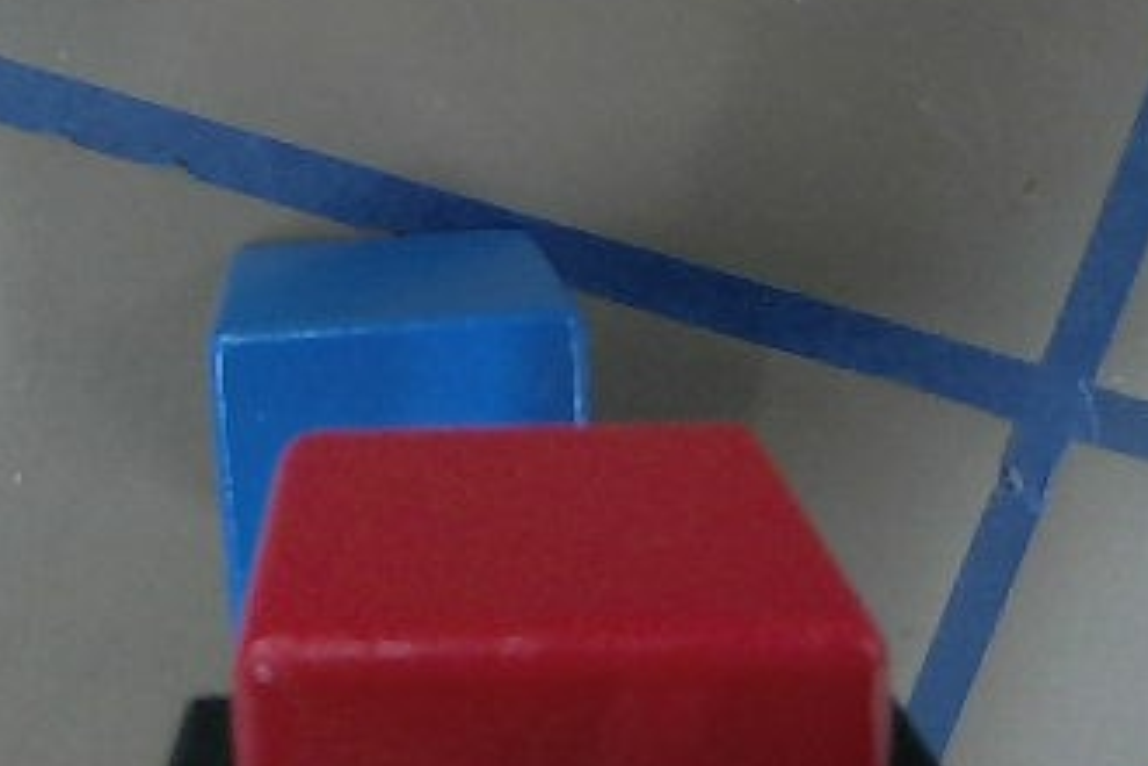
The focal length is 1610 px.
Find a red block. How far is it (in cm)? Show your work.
Position in the image: (561, 701)
Endpoints: (234, 731), (885, 731)
Size in pixels = 885 - 234 = 651 px
Real size ≈ 5.2 cm
Distance from the camera = focal length × real size / size in pixels = 1610 × 5.2 / 651 = 12.9 cm
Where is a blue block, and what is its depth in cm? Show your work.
Position in the image: (429, 329)
Endpoints: (216, 437), (584, 414)
Size in pixels = √((584 - 216)² + (437 - 414)²) = 369 px
Real size ≈ 4.8 cm
Distance from the camera = focal length × real size / size in pixels = 1610 × 4.8 / 369 = 20.9 cm
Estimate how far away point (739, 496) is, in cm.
15.2
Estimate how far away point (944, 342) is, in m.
0.266
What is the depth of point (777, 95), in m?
0.257
